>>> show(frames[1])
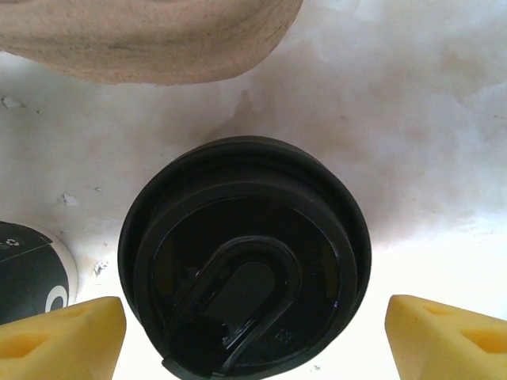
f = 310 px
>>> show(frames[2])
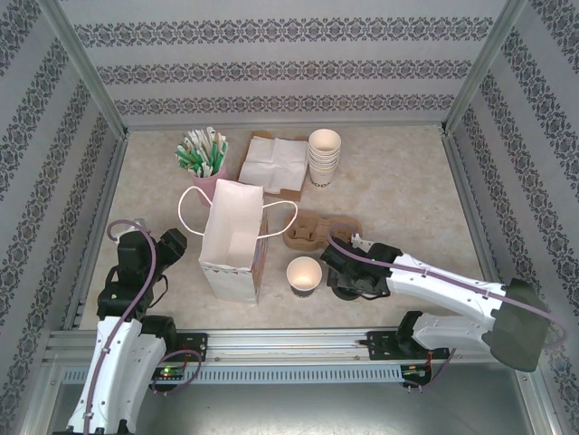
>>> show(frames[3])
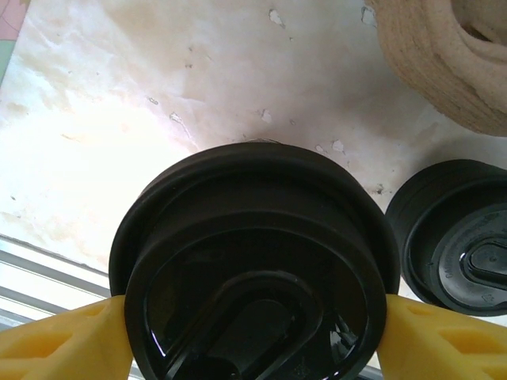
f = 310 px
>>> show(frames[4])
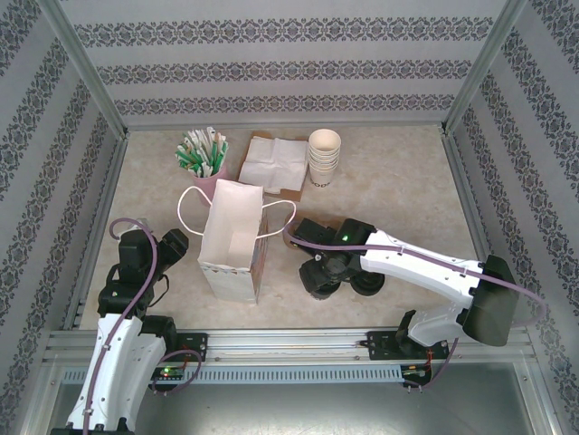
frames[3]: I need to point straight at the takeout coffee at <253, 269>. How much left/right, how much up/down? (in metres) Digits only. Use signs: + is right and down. (-0.001, -0.019)
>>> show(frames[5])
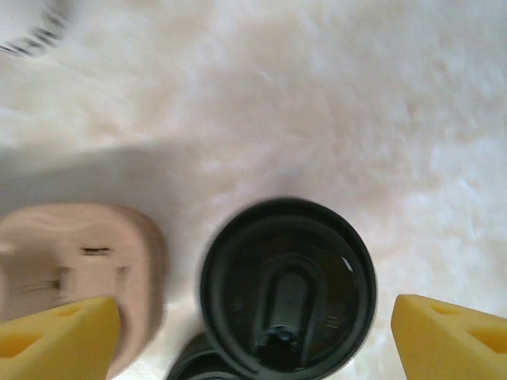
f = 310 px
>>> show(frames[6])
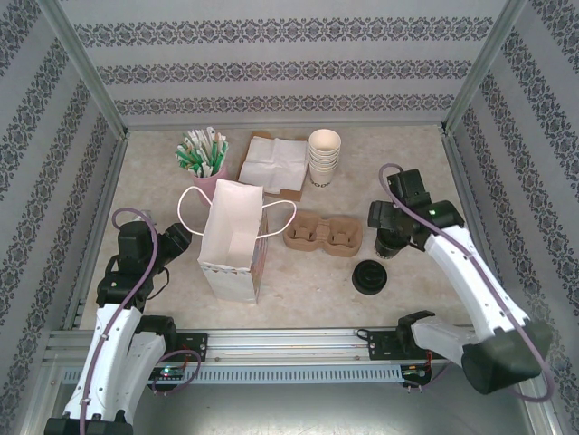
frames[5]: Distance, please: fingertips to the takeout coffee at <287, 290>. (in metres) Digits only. 0.053
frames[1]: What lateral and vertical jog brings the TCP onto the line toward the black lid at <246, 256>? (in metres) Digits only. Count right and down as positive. (-0.003, -0.014)
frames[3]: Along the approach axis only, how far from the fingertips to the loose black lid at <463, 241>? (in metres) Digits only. 0.065
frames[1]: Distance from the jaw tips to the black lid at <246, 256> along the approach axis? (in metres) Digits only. 0.008
